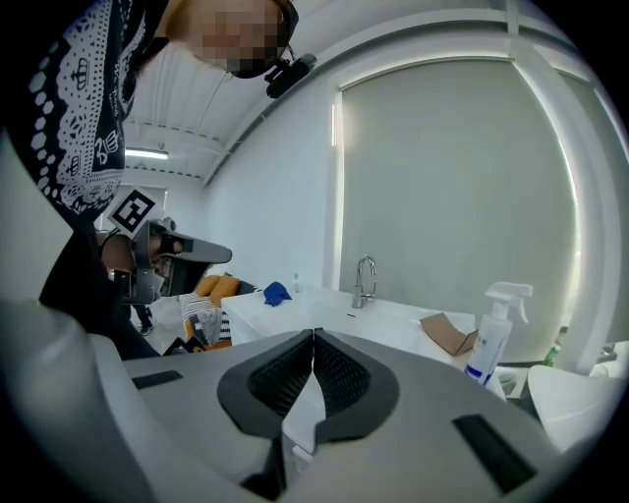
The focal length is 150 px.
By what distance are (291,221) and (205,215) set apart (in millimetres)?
3322

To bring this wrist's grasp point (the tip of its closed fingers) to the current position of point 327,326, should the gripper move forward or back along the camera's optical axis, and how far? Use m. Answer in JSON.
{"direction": "forward", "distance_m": 0.432}

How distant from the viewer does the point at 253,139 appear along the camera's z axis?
158.7cm

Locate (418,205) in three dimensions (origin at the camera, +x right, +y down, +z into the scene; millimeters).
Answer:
(567, -284, 683)

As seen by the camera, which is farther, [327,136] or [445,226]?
[327,136]

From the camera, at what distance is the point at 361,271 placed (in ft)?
2.162

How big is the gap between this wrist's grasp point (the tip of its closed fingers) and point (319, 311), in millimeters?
601

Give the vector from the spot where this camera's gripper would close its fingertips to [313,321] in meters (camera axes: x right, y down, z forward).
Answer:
(0.000, 0.212, 0.468)

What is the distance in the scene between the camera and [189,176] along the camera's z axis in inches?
113.37

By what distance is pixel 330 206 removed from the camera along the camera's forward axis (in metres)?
0.907

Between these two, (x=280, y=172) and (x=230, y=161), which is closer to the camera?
(x=280, y=172)

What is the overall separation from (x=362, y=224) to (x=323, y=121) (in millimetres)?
853

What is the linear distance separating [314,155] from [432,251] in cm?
97.3

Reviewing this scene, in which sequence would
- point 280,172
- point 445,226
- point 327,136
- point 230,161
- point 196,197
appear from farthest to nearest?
point 196,197 → point 230,161 → point 280,172 → point 327,136 → point 445,226

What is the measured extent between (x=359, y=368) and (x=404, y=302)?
0.861 meters

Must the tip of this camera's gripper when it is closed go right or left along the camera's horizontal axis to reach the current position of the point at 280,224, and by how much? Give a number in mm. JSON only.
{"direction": "left", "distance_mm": 269}

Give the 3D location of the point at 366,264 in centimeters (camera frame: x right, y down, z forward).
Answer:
(32.0, 4.5, 88.3)

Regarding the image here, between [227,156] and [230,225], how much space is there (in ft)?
5.138

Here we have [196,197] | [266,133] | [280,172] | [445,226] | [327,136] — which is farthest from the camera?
[196,197]

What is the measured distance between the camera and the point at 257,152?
1467 mm

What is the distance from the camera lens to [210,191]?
2880mm

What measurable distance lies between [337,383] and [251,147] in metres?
2.338

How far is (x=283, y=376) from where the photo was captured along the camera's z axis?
69 mm

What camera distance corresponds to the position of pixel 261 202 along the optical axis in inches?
52.98

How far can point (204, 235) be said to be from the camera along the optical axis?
310.9 cm

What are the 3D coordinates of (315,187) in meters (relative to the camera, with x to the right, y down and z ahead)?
(0.008, -0.468, 0.917)

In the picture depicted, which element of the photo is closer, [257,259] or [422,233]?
[422,233]
